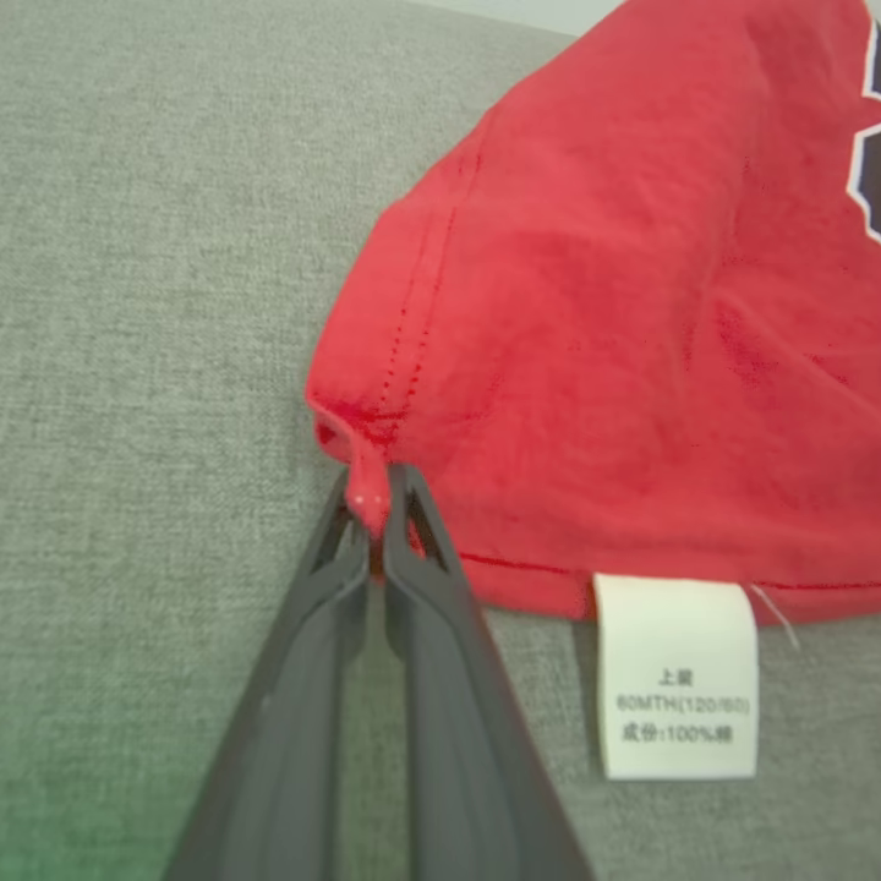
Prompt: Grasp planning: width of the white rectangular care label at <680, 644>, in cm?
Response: about 2.4 centimeters

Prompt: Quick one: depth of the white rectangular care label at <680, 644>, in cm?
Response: about 9.0 centimeters

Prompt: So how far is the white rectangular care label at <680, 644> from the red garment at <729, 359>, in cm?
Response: about 6.9 centimeters

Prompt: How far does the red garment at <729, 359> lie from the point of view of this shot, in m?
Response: about 0.128 meters

